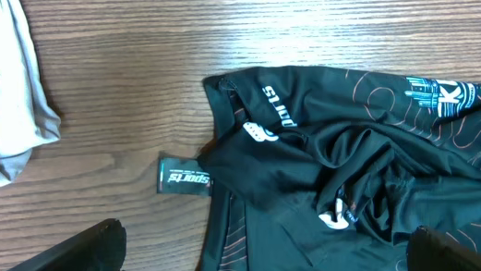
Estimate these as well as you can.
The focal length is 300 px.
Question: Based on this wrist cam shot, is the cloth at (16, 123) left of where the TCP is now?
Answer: Yes.

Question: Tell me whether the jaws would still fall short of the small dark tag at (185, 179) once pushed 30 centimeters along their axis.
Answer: No.

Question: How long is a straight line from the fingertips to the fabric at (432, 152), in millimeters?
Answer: 216 millimeters.

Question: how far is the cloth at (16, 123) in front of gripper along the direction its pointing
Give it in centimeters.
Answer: 10.1 centimeters.

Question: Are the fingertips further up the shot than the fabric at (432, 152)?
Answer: No.

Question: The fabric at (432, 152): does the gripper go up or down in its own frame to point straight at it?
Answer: Down.

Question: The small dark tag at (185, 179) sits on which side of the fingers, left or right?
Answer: Left.

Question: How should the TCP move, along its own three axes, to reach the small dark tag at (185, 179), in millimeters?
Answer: Left: 68 millimeters, down: 72 millimeters, forward: 132 millimeters.

